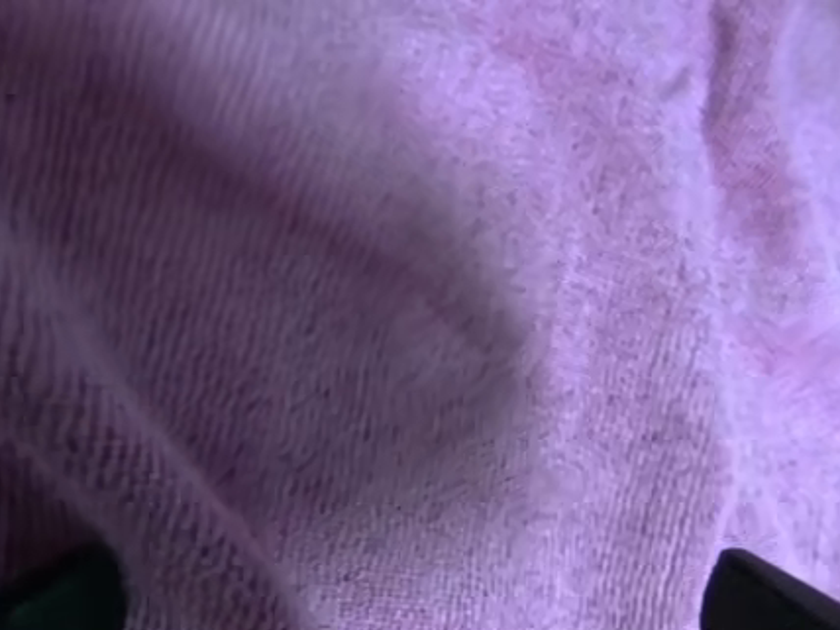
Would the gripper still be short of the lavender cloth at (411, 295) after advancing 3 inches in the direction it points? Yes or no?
no
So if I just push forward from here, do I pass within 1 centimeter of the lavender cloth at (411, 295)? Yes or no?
no
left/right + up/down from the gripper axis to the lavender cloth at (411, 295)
right 0.1 inches, then up 1.1 inches
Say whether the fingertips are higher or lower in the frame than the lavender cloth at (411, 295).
lower
